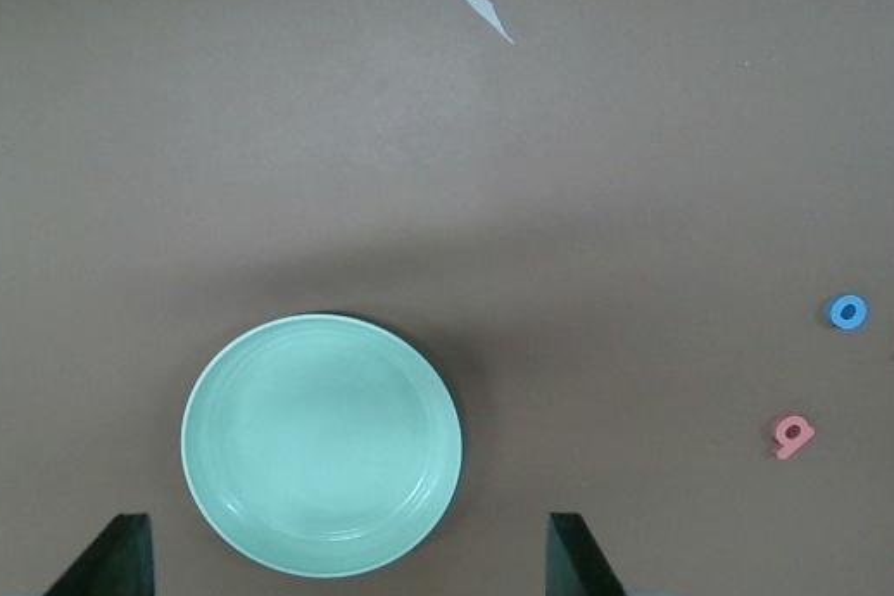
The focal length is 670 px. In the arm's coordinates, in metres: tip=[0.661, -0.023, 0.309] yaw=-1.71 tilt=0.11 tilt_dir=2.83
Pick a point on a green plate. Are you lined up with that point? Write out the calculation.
Green plate: at (321, 431)
Where the gripper would land: (387, 277)
Gap right in the picture ≈ -0.050 m
Gap up in the picture ≈ -0.111 m
Picture right, in the arm's axes = (cos(yaw), sin(yaw)) = (cos(-1.71), sin(-1.71)) = (-0.139, -0.990)
Picture up, in the arm's axes = (-sin(yaw), cos(yaw)) = (0.990, -0.139)
Move = gap right × picture right + gap up × picture up = -0.050 × (-0.139, -0.990) + (-0.111) × (0.990, -0.139) = (-0.103, 0.065) m
Goal = tip + move = (0.661, -0.023) + (-0.103, 0.065) = (0.558, 0.042) m
Distance to move = √((-0.103)² + 0.065²) = 0.122 m
Lined up (within 0.02 m)? 0.122 ≥ 0.02, so no
